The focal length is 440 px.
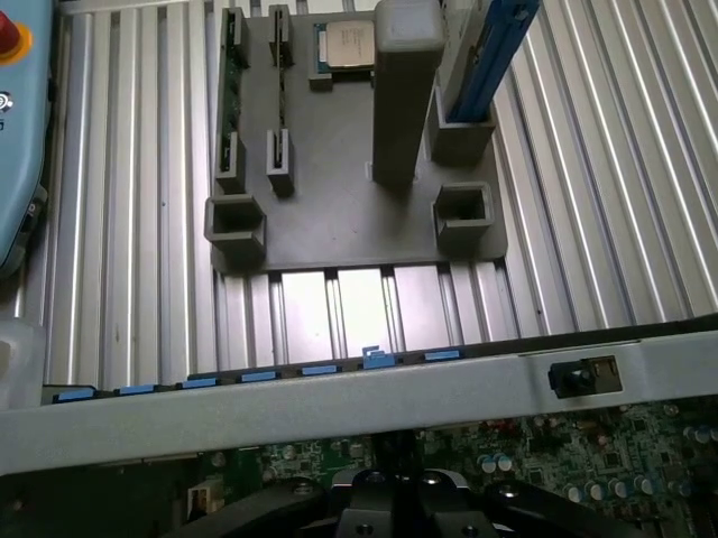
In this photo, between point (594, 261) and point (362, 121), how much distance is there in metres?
0.198

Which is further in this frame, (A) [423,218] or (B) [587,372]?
(A) [423,218]

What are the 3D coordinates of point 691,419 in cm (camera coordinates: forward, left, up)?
(26.0, -19.8, -8.7)

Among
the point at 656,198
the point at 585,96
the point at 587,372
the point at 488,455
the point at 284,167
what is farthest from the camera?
the point at 585,96

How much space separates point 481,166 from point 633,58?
0.556 ft

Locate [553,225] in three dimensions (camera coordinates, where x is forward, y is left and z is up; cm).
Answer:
(32.2, -14.3, 3.5)

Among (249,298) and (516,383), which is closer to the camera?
(516,383)

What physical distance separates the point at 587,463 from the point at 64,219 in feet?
1.284

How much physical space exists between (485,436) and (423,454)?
3.8 centimetres

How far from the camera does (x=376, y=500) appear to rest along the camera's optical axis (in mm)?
98

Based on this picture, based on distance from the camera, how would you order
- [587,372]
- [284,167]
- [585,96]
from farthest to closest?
1. [585,96]
2. [284,167]
3. [587,372]

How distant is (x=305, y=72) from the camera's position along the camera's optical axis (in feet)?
1.146

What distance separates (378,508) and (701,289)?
318mm

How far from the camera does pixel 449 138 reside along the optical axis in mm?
304

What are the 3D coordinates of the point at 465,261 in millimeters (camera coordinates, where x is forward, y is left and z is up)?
(313, -76, 9)

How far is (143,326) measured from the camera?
0.997 ft

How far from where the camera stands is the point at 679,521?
0.244 meters

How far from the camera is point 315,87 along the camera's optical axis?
34.4cm

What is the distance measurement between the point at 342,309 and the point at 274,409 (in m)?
0.185

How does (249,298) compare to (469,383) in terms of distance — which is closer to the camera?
(469,383)

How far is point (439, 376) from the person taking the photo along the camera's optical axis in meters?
0.122

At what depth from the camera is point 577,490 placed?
24.4cm

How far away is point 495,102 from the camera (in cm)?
35.1
